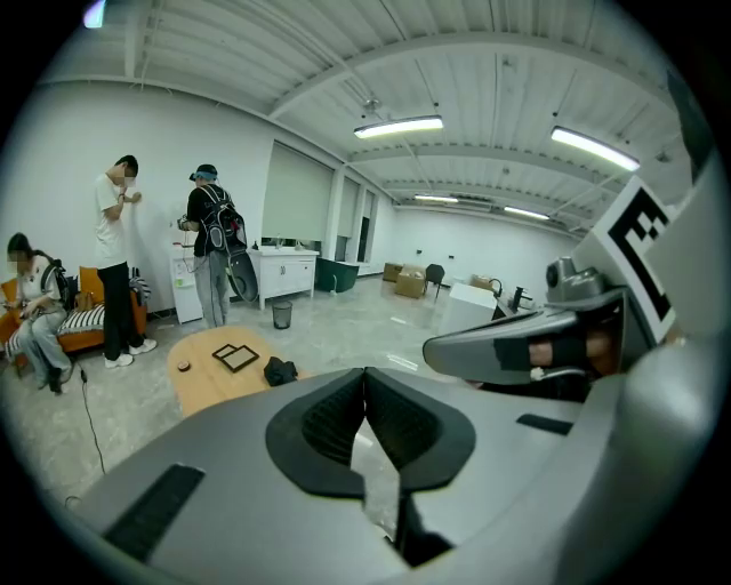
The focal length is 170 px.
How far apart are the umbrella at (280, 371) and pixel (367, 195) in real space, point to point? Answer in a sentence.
The distance of the umbrella at (280, 371) from pixel (367, 195) is about 4.874 m.
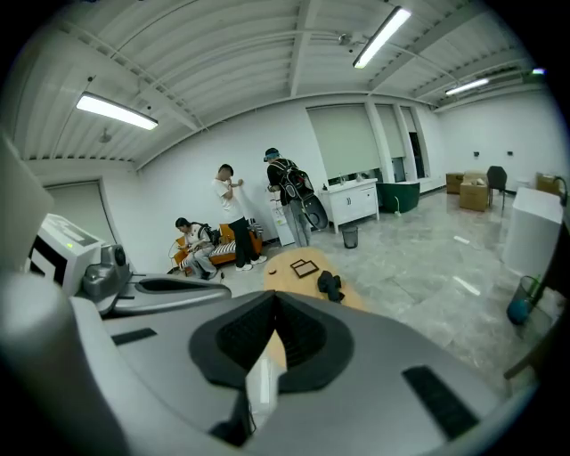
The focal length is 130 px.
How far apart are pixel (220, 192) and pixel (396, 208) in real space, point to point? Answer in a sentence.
The distance of pixel (220, 192) from pixel (396, 208) is about 2.977 m.
